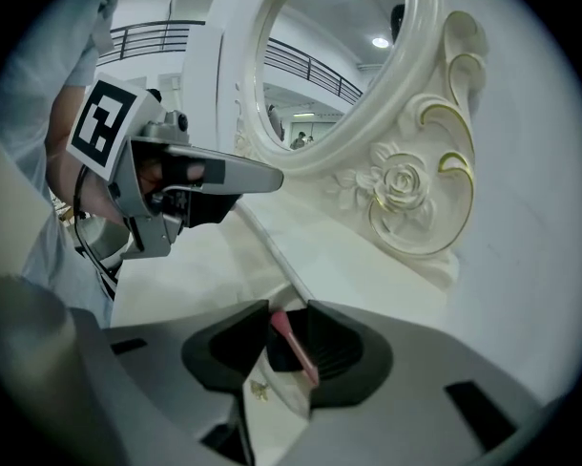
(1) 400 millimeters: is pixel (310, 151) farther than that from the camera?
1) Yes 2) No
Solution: 2) No
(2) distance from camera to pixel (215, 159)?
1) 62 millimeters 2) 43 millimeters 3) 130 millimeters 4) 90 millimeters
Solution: 4) 90 millimeters
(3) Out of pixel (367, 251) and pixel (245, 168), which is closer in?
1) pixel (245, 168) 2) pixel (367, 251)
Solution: 1) pixel (245, 168)
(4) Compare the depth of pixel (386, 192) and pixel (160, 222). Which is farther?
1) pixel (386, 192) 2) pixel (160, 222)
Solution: 1) pixel (386, 192)
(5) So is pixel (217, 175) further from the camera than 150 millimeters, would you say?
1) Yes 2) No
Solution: 2) No
